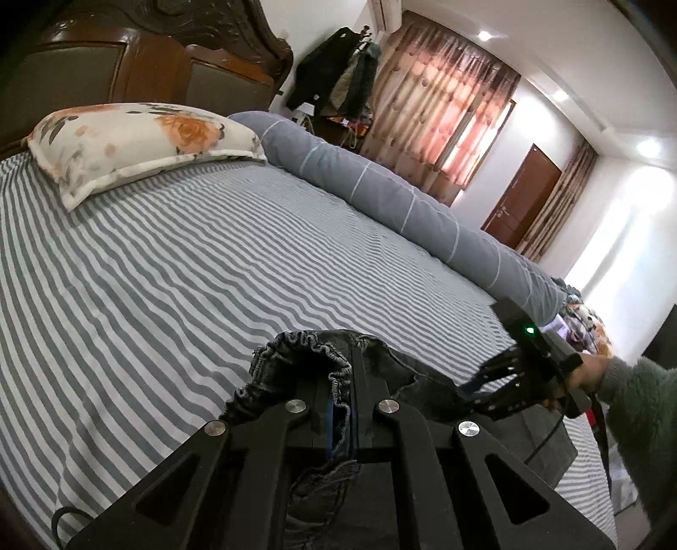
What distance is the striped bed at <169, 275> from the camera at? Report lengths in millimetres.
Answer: 240
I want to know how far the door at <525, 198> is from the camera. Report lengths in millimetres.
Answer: 2729
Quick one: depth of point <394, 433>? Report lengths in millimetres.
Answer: 68
